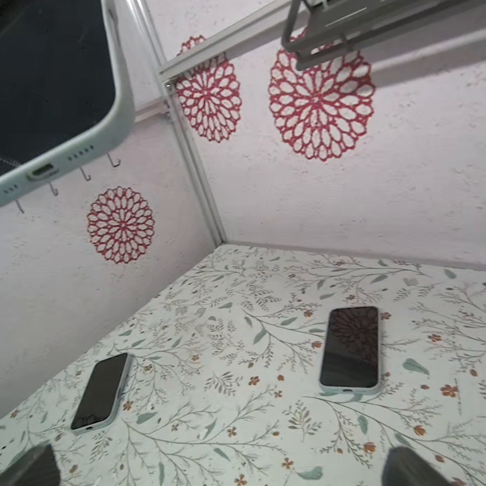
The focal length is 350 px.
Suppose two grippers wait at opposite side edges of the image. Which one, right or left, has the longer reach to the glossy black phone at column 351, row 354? left
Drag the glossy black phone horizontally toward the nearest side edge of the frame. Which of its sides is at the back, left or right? left
